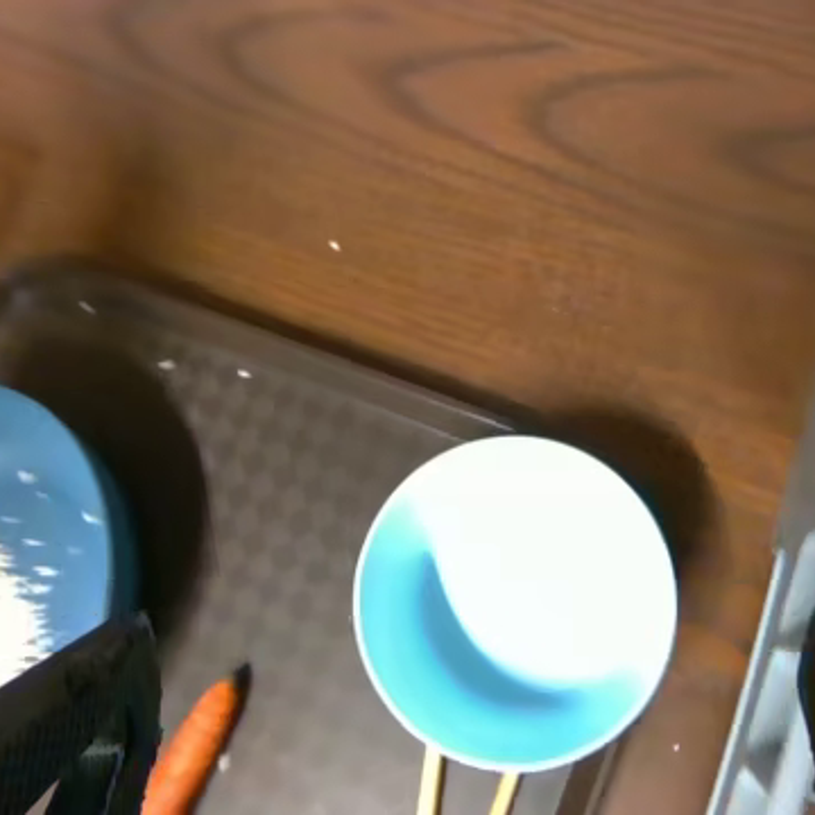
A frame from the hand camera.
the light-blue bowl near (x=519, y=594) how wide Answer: 11.9 cm
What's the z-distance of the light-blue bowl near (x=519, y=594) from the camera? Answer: 31.6 cm
